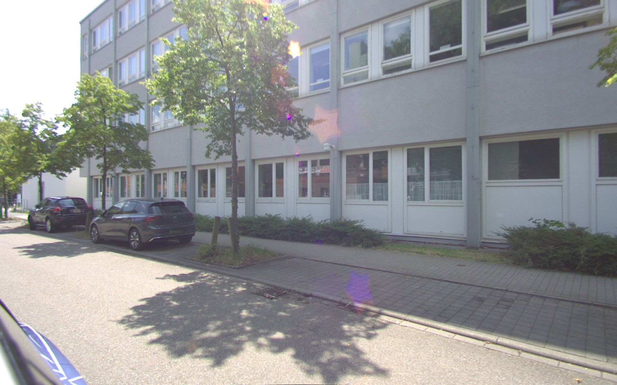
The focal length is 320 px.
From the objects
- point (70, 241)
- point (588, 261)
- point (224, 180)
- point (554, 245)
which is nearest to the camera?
point (588, 261)

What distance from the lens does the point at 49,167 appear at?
659 inches

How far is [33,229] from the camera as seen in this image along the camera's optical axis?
15.5 m

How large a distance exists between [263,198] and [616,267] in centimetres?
1145

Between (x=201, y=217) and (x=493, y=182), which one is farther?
(x=201, y=217)

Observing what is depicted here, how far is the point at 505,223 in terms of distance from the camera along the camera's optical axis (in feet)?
28.9

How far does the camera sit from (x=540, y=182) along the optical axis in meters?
8.33

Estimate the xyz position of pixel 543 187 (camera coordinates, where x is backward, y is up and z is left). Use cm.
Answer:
(-831, 11, -621)

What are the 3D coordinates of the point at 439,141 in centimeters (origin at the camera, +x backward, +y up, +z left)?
(-990, 149, -420)

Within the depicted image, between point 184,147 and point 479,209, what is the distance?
48.6 ft

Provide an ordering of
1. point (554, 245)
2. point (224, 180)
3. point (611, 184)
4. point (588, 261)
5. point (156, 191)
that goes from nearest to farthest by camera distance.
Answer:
point (588, 261) → point (554, 245) → point (611, 184) → point (224, 180) → point (156, 191)

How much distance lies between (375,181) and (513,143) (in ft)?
13.5

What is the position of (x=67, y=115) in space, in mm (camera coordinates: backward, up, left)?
(-12017, 2782, 8872)

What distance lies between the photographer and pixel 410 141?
33.4 feet

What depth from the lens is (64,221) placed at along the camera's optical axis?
14060mm

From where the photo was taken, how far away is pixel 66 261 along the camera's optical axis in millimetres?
7668

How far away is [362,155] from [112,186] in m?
19.0

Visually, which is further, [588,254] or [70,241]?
[70,241]

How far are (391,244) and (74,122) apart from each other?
11.7 metres

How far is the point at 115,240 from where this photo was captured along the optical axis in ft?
32.0

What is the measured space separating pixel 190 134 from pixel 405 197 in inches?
476

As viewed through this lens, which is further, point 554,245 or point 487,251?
point 487,251

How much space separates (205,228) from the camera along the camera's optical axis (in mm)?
13139
